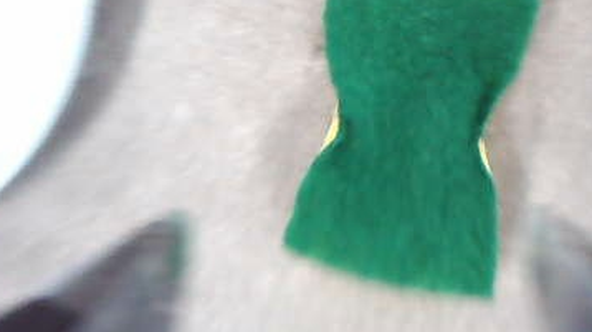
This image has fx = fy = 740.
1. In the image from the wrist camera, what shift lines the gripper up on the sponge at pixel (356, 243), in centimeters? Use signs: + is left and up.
0.1, -5.5
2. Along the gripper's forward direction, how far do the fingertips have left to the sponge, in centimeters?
7.8
